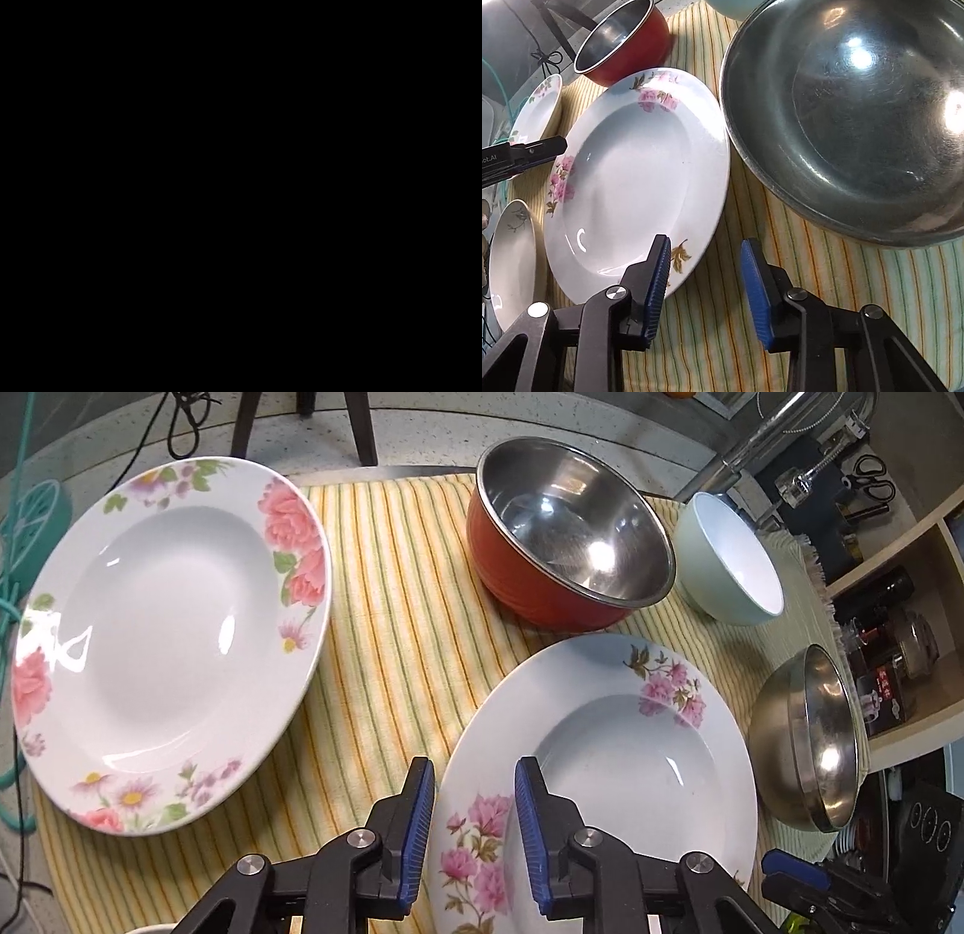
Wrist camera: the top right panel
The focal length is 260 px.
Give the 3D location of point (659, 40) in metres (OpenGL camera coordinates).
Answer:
(-0.060, 0.153, -0.222)

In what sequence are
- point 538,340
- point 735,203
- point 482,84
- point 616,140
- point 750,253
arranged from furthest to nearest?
point 482,84, point 616,140, point 735,203, point 750,253, point 538,340

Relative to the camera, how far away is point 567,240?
0.679ft

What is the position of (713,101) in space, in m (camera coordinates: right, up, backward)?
(-0.005, 0.061, -0.161)

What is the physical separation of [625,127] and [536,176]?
7.35 inches

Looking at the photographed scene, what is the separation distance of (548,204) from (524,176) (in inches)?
6.33

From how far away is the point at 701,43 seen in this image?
8.68 inches

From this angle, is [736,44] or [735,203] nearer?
[736,44]

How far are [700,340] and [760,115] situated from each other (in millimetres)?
138

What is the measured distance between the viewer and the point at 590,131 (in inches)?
9.06

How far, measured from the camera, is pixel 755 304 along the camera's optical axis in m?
0.084

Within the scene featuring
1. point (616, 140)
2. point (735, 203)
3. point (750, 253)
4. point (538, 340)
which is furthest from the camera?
point (616, 140)

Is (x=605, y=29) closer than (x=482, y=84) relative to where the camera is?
Yes

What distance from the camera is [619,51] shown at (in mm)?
196

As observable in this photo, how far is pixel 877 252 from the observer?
4.84 inches

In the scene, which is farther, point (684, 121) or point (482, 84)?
point (482, 84)

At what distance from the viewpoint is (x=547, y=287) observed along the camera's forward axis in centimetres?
21.9

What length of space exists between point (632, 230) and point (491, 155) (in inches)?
4.96

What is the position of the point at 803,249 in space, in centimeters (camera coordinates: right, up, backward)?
(4.5, -3.0, -14.1)

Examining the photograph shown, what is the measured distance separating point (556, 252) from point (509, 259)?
0.624 ft

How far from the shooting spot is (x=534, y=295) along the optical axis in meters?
0.202

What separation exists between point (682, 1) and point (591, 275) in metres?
0.401

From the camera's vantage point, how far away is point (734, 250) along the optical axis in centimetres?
15.7
